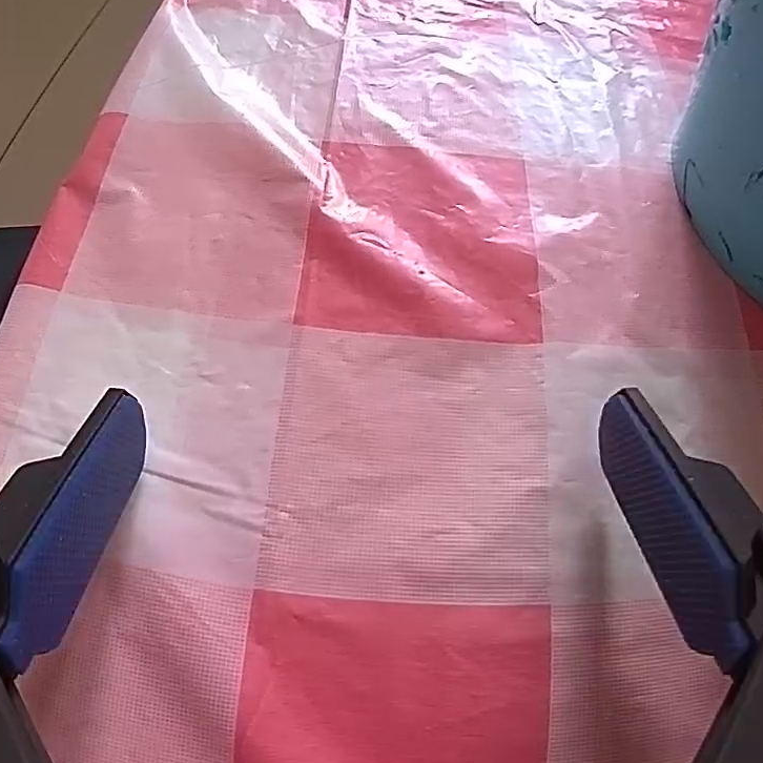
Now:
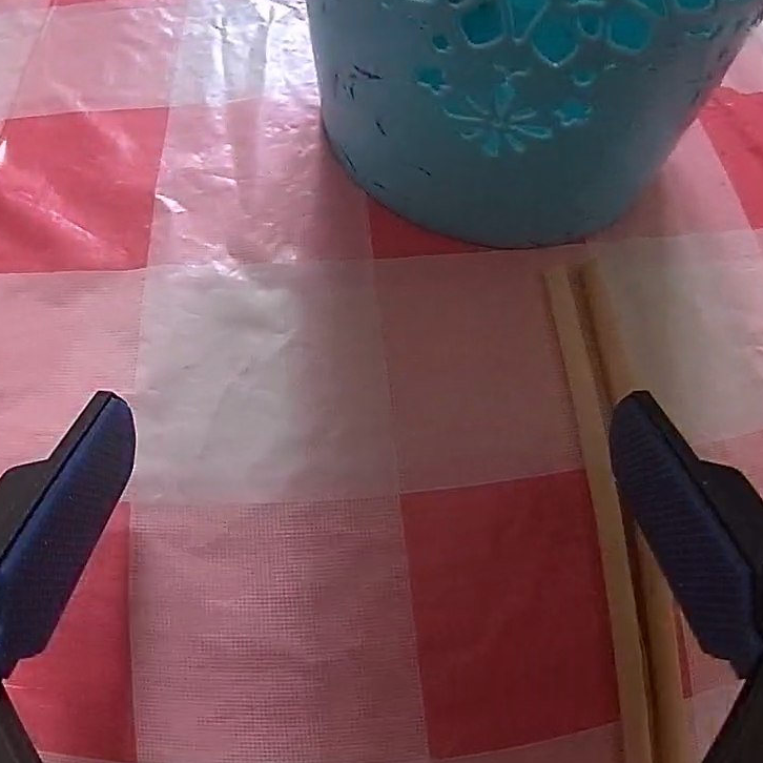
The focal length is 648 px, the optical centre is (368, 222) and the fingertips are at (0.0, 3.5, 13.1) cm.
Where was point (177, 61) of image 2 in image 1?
[516, 108]
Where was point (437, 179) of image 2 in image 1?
out of view
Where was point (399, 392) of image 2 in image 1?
out of view
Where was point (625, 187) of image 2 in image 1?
out of view
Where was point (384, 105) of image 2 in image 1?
out of view
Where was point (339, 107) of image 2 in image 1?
[743, 198]
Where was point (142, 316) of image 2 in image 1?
[546, 399]
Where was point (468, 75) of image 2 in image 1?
out of view
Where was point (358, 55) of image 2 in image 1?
out of view
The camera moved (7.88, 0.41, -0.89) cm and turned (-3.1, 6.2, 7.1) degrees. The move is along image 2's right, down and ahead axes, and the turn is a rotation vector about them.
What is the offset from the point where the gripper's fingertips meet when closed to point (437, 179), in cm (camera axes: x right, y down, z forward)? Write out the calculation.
Same point in image 1: out of view, so can't triangulate
Depth ≈ 14.2 cm
Right of the camera = (x − centre x) × depth / focal length = (437 − 368) × 14.2 / 648 = 1.5 cm
Down from the camera = (y − centre y) × depth / focal length = (179 − 222) × 14.2 / 648 = -0.9 cm
From the fingertips = (right, down, depth) − fingertips = (1.5, -0.9, 14.2) − (0.0, 3.5, 13.1) = (1.5, -4.4, 1.1) cm
Would closing now pinch that exact spot? no
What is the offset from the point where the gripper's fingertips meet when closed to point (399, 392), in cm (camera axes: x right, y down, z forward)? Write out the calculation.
Same point in image 1: out of view, so can't triangulate
Depth ≈ 13.5 cm
Right of the camera = (x − centre x) × depth / focal length = (399 − 368) × 13.5 / 648 = 0.6 cm
Down from the camera = (y − centre y) × depth / focal length = (392 − 222) × 13.5 / 648 = 3.5 cm
From the fingertips = (right, down, depth) − fingertips = (0.6, 3.5, 13.5) − (0.0, 3.5, 13.1) = (0.6, 0.0, 0.4) cm
Would closing now pinch that exact spot? yes
